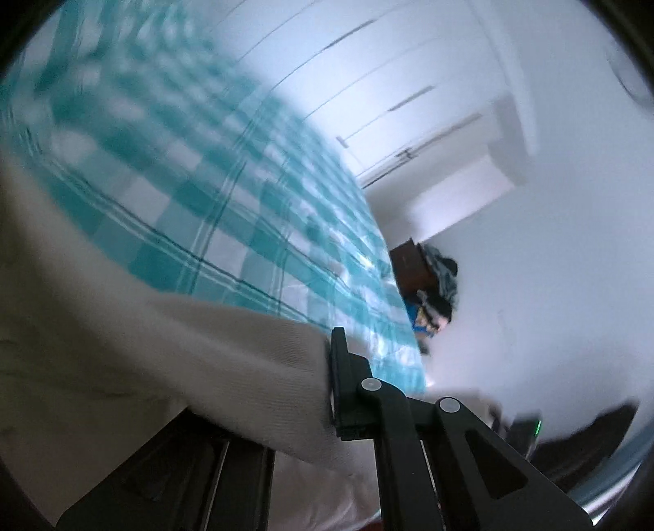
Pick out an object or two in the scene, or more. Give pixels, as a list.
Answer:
- beige pants (134, 346)

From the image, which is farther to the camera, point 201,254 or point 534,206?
point 534,206

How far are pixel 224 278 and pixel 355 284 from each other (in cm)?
48.4

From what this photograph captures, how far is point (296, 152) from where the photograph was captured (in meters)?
0.95

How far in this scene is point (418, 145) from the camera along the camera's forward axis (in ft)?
7.81

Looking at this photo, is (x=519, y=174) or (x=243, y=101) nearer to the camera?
(x=243, y=101)

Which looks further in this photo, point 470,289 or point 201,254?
point 470,289

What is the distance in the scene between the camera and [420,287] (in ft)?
6.85

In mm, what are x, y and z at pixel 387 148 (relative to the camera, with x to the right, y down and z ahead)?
(627, -1206, 2248)

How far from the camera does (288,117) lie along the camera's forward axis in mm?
1151

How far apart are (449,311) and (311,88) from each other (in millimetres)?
2226

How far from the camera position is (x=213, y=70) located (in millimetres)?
699

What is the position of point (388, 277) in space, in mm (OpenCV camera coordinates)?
(288, 31, 1106)

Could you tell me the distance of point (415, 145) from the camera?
7.915 ft

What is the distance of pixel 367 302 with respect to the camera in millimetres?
805

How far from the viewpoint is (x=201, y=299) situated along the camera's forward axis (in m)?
0.33

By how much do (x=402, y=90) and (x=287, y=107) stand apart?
1.23 meters

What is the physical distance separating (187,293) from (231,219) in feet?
0.64
